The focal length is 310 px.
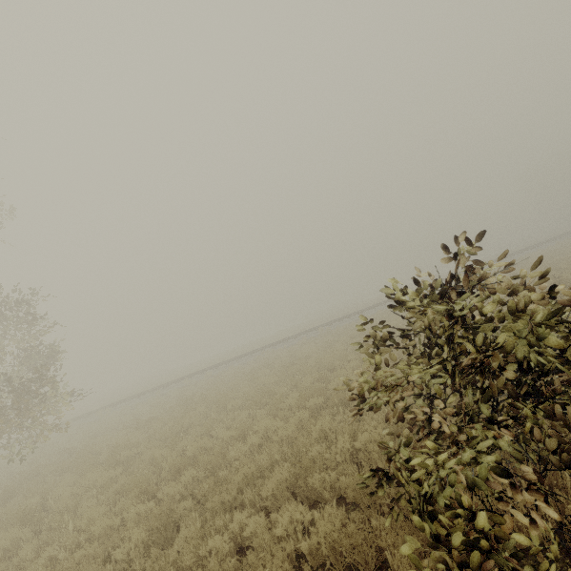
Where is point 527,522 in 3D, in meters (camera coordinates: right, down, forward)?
(1.68, 1.66, 2.10)

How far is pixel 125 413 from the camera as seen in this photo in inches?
770

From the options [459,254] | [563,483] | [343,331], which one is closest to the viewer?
[459,254]

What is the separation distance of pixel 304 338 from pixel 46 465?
57.6ft

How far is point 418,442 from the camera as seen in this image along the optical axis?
3.22m

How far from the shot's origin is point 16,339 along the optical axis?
42.0 ft

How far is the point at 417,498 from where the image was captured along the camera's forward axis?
2.37 meters

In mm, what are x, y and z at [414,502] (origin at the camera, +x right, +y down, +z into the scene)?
(1009, 1717, 2368)

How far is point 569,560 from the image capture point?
9.43ft

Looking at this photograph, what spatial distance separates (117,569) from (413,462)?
5.45 metres

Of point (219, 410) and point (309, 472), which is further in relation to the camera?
point (219, 410)

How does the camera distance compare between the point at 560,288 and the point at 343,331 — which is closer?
the point at 560,288

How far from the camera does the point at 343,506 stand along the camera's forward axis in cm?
459

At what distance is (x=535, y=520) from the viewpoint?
2.10m

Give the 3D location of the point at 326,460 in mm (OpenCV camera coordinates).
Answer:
(767, 3324, 5673)

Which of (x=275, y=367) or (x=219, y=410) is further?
(x=275, y=367)

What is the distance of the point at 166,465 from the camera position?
771cm

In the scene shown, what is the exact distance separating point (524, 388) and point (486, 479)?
79 centimetres

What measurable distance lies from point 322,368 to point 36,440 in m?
12.2

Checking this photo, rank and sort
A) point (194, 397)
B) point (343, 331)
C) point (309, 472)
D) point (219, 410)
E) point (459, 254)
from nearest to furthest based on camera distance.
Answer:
point (459, 254) → point (309, 472) → point (219, 410) → point (194, 397) → point (343, 331)

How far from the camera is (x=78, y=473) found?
10.7 metres
